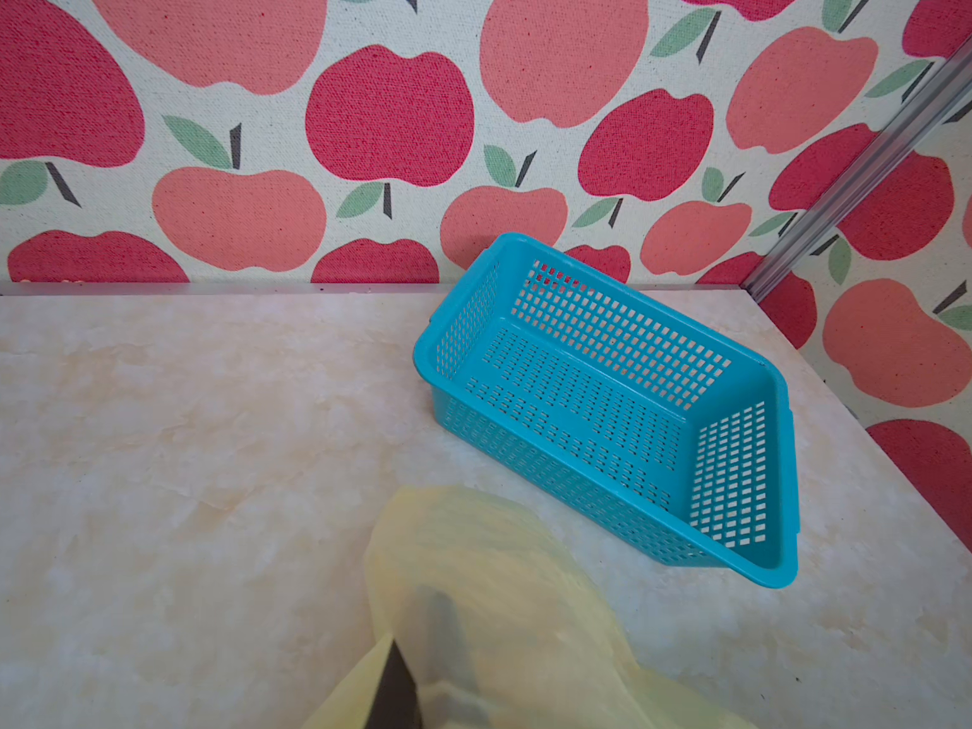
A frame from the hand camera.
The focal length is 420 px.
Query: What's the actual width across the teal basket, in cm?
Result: Width-wise, the teal basket comes in at 24.9 centimetres.
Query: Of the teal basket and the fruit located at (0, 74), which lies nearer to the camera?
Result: Comparing how far the teal basket and the fruit located at (0, 74) are from the camera, the nearer is the fruit.
